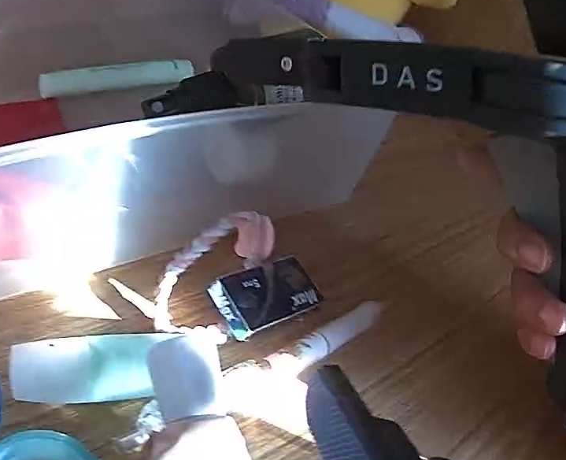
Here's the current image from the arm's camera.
Operator: Between point (308, 333) and point (391, 12), which is nearer the lens?
Robot: Should be point (308, 333).
Operator: I want to know how far point (226, 319) is from the camera. [inches]
Robot: Around 7.5 inches.
Operator: From the camera, how far is point (61, 435) (inches)?
Robot: 4.9 inches, roughly.
Operator: What's the depth of point (379, 438) in this frame (inches)?
Robot: Its depth is about 3.5 inches.
Operator: I want to know how far point (8, 324) is from the camera. [inches]
Robot: Estimated at 6.3 inches.
Operator: How long would a straight line from point (61, 435) to point (391, 12) be (inches)?
Robot: Around 14.4 inches, point to point.
